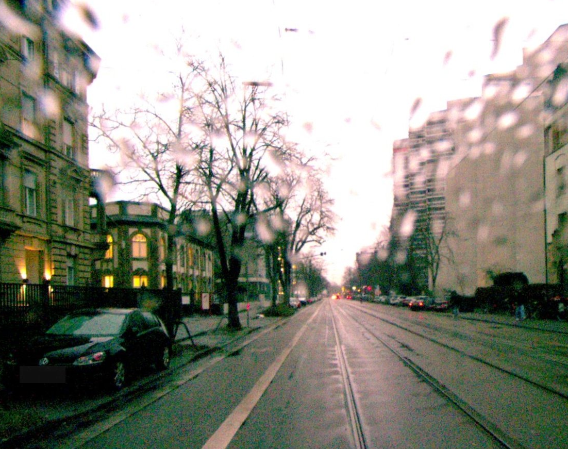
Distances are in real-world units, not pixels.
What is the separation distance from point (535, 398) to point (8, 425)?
722 cm

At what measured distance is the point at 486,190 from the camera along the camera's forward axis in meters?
50.1

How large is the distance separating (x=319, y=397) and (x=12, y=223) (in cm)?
2065

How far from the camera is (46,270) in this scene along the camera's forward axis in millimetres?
26452

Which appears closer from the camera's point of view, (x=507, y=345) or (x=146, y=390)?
(x=146, y=390)

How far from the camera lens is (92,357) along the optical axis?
8.28 m

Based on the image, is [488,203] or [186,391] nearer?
[186,391]

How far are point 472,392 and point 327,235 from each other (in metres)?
42.1

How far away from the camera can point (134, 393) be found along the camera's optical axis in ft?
29.5

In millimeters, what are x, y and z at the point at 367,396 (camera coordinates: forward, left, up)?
(7239, -1364, -2793)

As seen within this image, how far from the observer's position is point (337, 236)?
5680cm

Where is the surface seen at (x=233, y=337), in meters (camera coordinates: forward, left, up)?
(20.10, 2.04, -4.84)

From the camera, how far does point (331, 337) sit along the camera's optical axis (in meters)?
17.3

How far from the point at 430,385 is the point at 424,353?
4.39 meters

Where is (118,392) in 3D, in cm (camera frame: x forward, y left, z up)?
(865, 292, -304)

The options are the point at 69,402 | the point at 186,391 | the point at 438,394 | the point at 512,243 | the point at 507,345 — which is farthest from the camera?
the point at 512,243

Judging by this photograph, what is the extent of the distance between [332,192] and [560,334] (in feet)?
115

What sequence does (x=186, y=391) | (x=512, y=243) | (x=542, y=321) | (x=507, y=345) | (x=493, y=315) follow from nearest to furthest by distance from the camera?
(x=186, y=391) < (x=507, y=345) < (x=542, y=321) < (x=493, y=315) < (x=512, y=243)

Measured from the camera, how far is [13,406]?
26.8 ft

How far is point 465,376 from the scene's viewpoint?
848 centimetres

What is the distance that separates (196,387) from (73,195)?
23497 mm

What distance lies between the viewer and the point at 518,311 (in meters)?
23.3

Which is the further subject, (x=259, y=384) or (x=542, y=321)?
(x=542, y=321)
